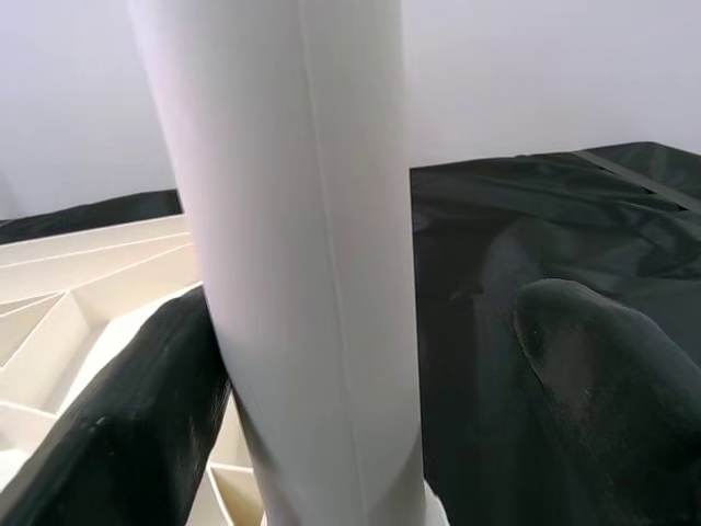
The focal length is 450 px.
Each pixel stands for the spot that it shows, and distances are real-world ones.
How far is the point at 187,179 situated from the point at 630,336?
0.232ft

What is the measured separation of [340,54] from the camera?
0.179 feet

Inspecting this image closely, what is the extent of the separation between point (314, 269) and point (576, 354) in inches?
1.93

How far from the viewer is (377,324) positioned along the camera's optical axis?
70 mm

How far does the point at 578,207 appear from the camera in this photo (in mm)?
425

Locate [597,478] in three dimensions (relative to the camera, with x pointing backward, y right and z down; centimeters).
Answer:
(-7.0, 3.9, 3.5)

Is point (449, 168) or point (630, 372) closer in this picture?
point (630, 372)

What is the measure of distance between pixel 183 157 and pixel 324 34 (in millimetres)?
25

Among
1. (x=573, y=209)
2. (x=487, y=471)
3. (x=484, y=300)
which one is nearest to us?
(x=487, y=471)

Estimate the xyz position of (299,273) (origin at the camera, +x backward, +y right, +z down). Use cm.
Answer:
(-6.2, -0.7, 0.2)

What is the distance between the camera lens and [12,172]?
537 millimetres

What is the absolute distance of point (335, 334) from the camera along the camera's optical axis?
0.067 meters

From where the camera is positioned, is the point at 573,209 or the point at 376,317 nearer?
the point at 376,317

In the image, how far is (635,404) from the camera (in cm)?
6.4

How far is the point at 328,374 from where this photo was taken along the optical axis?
0.228ft

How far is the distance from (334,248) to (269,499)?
0.055 metres

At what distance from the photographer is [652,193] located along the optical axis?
17.89 inches

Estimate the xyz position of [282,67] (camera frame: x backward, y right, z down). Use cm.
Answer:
(-5.5, -0.8, -2.3)

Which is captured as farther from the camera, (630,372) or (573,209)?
(573,209)

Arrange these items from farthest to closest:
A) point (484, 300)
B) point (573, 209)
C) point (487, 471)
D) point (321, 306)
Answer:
point (573, 209) → point (484, 300) → point (487, 471) → point (321, 306)

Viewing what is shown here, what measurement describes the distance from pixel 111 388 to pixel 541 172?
57.3cm

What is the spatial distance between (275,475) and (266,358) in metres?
0.026

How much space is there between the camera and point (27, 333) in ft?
0.942
